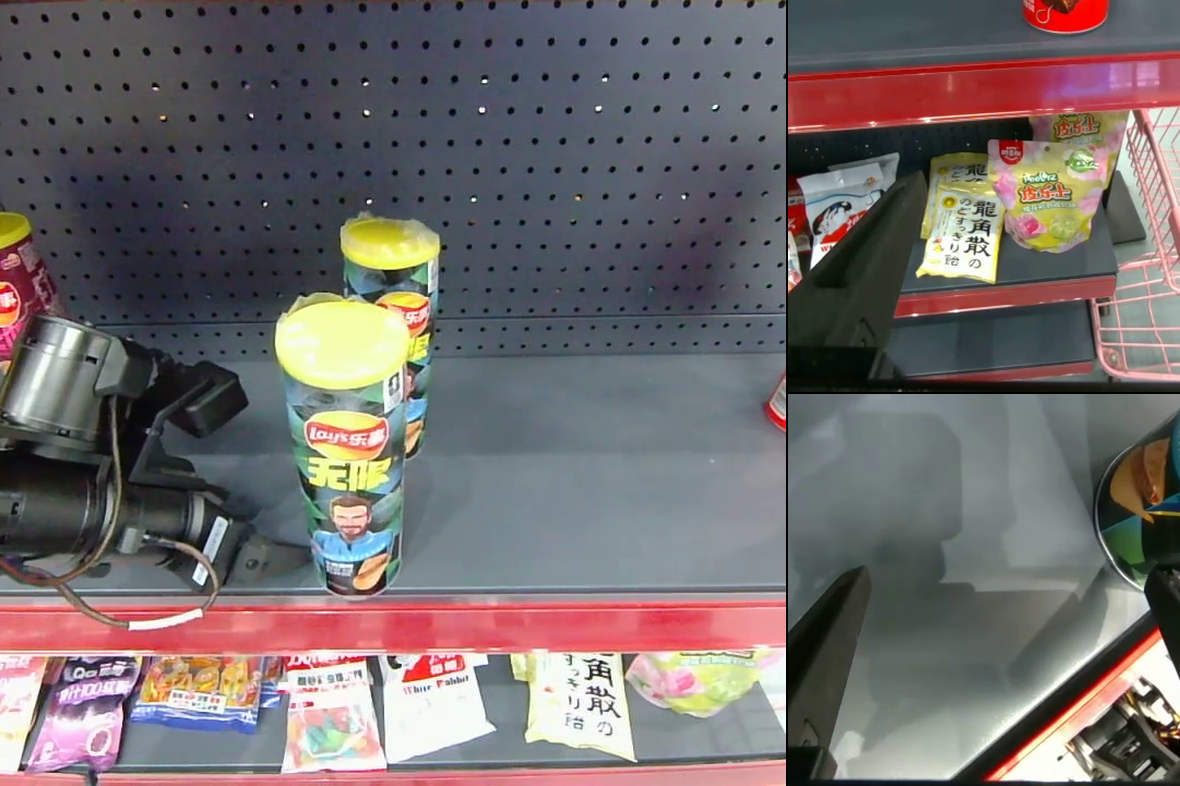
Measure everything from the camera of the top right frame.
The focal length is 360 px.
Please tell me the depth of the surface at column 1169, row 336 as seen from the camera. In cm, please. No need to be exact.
95 cm
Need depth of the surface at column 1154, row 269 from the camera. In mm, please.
1067 mm
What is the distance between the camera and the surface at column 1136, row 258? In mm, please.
1122 mm
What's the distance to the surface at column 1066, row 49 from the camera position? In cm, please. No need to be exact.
25 cm
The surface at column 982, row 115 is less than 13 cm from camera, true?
No
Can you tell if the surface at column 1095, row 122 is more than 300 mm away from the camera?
Yes
